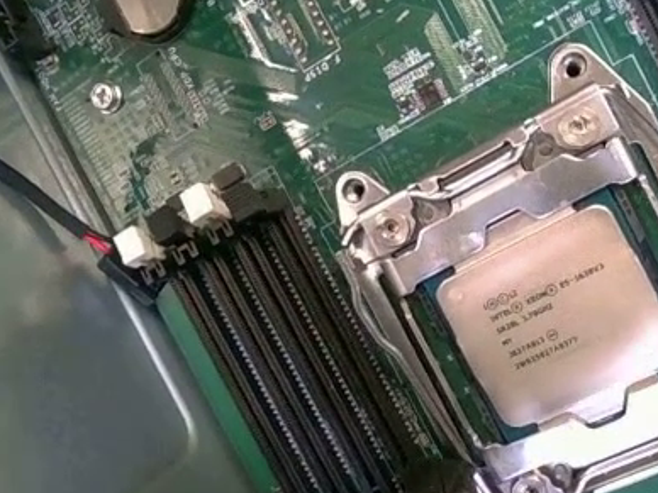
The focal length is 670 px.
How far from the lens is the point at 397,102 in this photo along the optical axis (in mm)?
157

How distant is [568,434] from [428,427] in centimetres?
3.4

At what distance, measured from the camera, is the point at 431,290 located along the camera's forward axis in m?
0.15

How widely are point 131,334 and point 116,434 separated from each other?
2.9 cm

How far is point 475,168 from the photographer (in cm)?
14.5

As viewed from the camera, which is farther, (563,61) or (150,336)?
(150,336)

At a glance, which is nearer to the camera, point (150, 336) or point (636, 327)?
point (636, 327)

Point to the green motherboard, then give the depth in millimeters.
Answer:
(406, 4), 154 millimeters

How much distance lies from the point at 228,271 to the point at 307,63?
0.177 ft

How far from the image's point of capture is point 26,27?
180 millimetres

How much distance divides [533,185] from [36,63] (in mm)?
132

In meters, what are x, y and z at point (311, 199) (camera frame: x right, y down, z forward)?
(-0.004, -0.011, 0.165)

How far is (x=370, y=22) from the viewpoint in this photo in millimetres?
157

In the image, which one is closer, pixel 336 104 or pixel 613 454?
pixel 613 454

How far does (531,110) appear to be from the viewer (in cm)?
14.7

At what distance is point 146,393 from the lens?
165 mm

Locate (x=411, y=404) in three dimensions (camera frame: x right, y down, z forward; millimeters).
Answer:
(20, 38, 159)

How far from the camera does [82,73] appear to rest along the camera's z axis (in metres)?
0.18
